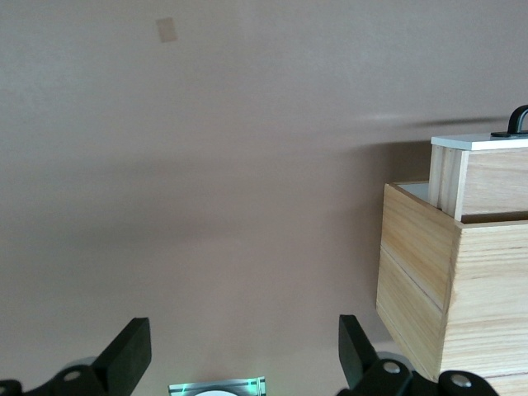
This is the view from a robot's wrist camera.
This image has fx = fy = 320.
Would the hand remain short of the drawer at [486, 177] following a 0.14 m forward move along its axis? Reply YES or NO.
YES
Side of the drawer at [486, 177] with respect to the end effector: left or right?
Easy: right.
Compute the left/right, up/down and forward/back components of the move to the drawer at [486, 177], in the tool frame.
The gripper should go 0.298 m right, 0.071 m up and 0.259 m forward.
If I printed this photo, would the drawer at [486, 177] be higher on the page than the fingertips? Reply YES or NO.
YES.
